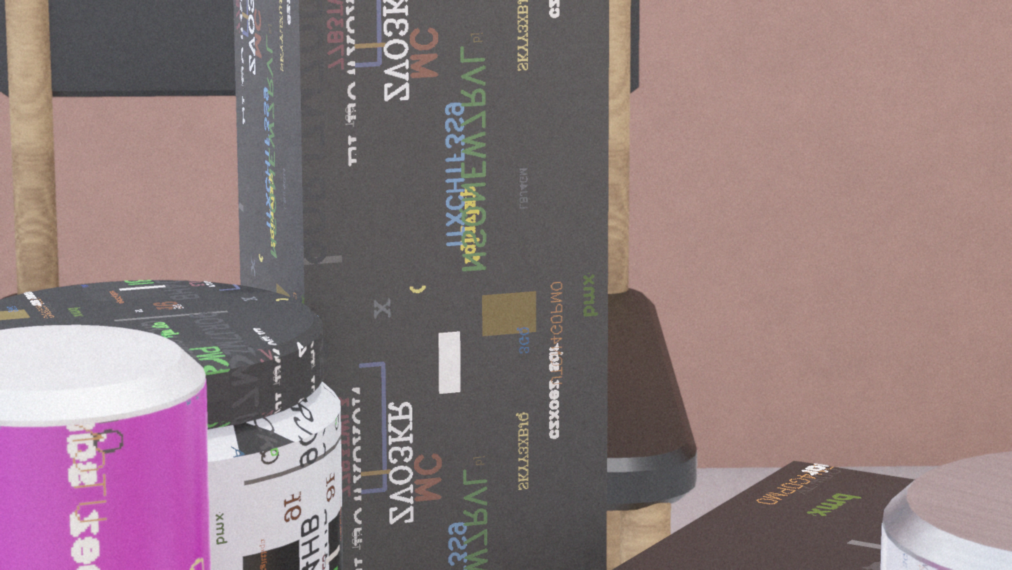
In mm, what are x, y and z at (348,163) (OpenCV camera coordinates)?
(-35, -27, 687)

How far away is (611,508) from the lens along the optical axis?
166.8cm

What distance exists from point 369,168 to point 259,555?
9.8 cm

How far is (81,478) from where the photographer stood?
1.680 ft

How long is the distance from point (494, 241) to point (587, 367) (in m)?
0.04

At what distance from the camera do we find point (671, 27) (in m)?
3.12

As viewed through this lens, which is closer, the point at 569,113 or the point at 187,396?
the point at 187,396

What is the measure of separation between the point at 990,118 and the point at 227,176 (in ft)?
2.58

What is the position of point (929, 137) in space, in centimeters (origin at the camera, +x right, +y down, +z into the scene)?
(43.6, -15.2, 314.9)

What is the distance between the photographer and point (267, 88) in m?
0.71

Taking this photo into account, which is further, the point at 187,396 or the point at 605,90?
the point at 605,90

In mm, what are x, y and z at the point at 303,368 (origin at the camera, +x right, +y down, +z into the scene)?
(-43, 18, 649)

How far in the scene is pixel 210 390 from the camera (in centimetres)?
63.0

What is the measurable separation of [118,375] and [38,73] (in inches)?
58.98

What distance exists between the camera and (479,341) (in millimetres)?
706

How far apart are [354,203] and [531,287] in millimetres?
48

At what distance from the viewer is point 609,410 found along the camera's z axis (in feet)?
5.76

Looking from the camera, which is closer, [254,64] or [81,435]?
[81,435]

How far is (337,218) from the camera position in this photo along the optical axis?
689 millimetres

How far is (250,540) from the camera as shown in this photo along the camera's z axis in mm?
638

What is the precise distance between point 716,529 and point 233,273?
247.7 centimetres
